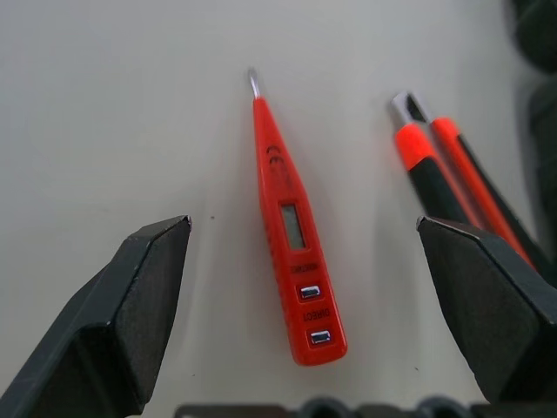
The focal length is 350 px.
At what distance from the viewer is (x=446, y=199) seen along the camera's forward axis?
146 millimetres

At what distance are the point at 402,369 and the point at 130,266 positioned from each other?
0.100 meters

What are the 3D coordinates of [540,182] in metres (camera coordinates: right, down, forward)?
(0.127, -0.013, 0.167)

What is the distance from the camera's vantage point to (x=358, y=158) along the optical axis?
0.155 metres

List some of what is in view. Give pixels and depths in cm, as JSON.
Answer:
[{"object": "tester screwdriver", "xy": [291, 223], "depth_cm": 12.3}]

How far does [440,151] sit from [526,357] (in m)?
0.113

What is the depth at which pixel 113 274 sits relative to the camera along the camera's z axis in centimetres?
6.6

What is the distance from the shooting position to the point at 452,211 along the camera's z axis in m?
0.144

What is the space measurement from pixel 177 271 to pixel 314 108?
0.102m

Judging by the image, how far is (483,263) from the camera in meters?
0.072

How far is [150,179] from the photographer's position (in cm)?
12.8

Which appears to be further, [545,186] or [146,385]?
[545,186]

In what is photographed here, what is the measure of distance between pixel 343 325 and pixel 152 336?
73 millimetres

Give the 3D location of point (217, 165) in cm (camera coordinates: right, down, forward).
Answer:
(-2.4, -1.7, 13.6)

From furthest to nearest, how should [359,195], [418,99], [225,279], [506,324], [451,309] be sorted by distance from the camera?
[418,99] → [359,195] → [225,279] → [451,309] → [506,324]

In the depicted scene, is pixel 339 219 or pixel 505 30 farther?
pixel 505 30

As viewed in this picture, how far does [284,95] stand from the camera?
15.7 centimetres

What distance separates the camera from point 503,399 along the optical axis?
66 millimetres
